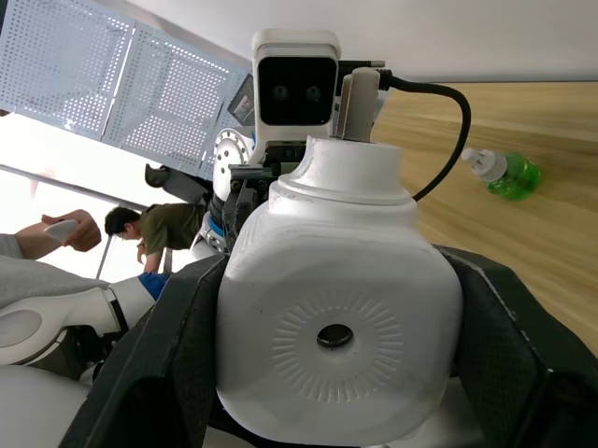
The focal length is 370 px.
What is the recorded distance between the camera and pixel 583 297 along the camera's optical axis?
0.302m

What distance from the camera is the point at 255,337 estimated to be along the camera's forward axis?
0.079m

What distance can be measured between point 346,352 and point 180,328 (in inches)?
1.52

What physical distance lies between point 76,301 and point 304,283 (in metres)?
0.286

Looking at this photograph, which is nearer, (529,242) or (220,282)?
(220,282)

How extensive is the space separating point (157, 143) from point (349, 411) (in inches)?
53.98

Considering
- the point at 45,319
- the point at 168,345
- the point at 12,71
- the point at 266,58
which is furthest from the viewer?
the point at 12,71

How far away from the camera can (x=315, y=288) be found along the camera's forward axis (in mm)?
77

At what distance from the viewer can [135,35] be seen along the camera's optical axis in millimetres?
1146

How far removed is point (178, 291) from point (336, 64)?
5.98 inches

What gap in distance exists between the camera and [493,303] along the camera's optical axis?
70 millimetres

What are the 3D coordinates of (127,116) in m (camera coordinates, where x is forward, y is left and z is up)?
(1.241, 0.593, 0.389)

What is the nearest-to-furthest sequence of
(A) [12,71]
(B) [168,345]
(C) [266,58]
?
(B) [168,345], (C) [266,58], (A) [12,71]

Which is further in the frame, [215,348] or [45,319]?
[45,319]

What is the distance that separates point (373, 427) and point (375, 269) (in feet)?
0.133

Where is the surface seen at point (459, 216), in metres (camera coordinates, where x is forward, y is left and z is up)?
(0.449, -0.198, 0.016)

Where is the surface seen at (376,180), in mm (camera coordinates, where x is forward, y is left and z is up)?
(81, -17, 11)

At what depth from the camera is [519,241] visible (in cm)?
37.0

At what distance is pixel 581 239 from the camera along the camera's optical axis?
317 millimetres

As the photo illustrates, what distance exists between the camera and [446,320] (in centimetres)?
7.9

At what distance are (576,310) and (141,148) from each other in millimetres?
1326

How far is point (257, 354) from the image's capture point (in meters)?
0.081
